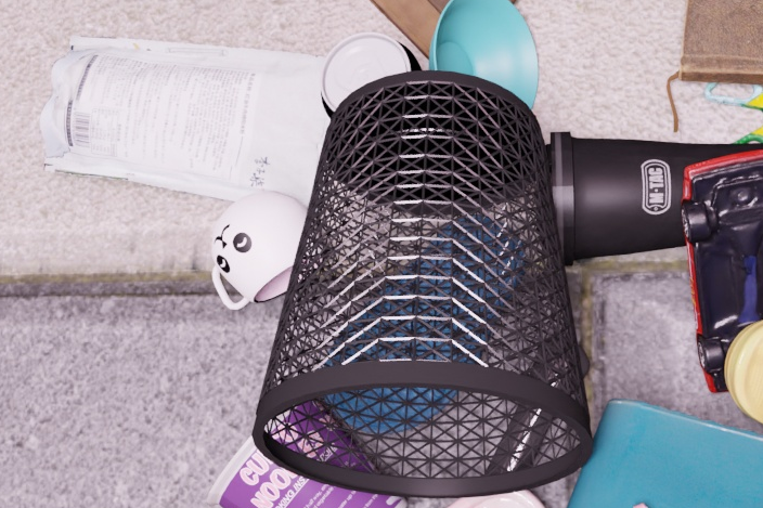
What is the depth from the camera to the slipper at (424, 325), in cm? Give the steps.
Edges: (512, 233), (344, 423)
Real span parallel to the image plane ≈ 20.8 cm
Apparent span = sqrt((512 - 344)^2 + (423 - 233)^2) = 254 px
Focal length ≈ 990 px
Distance from the camera = focal length * real span / apparent span = 990 * 20.8 / 254 = 81.1 cm
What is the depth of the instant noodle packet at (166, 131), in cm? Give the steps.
Edges: (44, 107), (325, 133)
Real span parallel to the image plane ≈ 25.7 cm
Apparent span = sqrt((325 - 44)^2 + (133 - 107)^2) = 282 px
Distance from the camera = focal length * real span / apparent span = 990 * 25.7 / 282 = 90.2 cm
